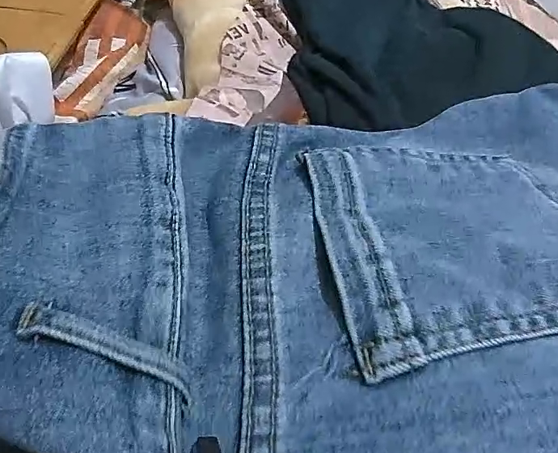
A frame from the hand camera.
[INFO] the dark garment at (402, 37) vs the spot at (188, 69) depth delta: 6.6 cm
[INFO] the spot at (392, 253) vs the spot at (247, 384) depth delta: 4.0 cm
[INFO] the spot at (523, 177) vs the spot at (49, 376) depth delta: 11.4 cm
[INFO] the spot at (158, 147) camera depth: 18.9 cm
[INFO] the dark garment at (402, 37) / the spot at (158, 147) distance: 34.4 cm
[INFO] depth to the spot at (224, 155): 20.2 cm
[INFO] Distance (the spot at (392, 253), the spot at (49, 376)): 11.4 cm
